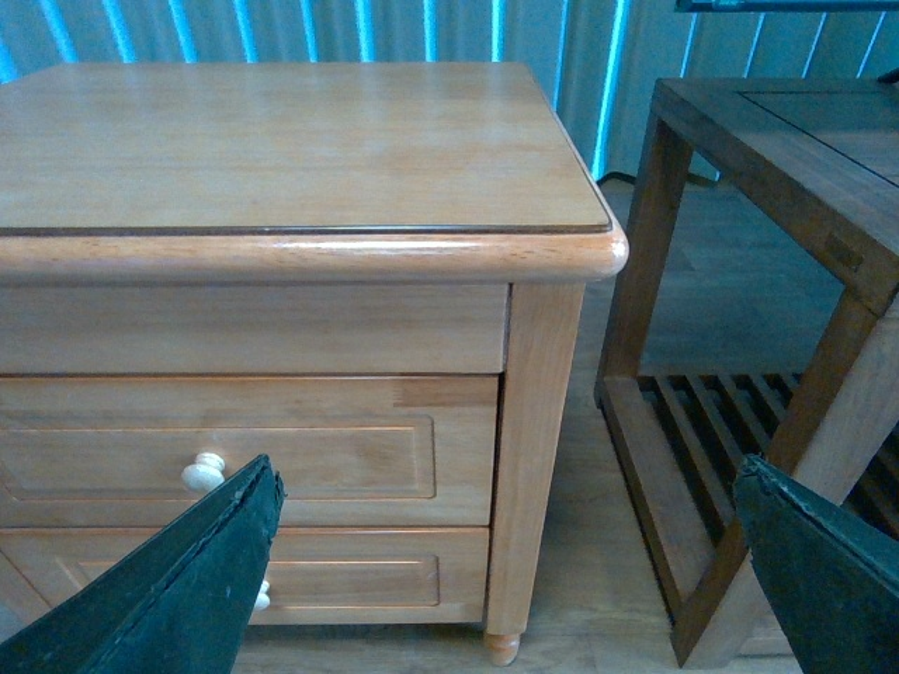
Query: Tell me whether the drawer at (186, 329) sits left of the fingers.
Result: Yes
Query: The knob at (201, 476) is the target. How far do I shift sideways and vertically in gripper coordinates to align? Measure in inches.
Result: 6.3 in left; 6.7 in down
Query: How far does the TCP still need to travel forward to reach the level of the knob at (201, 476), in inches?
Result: 7.0 in
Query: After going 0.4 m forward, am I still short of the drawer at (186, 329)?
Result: No
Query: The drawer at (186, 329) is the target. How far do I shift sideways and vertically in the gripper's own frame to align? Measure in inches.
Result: 5.7 in left; 2.7 in down
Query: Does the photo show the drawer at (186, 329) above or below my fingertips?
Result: Above
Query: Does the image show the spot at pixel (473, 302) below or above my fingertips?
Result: Above
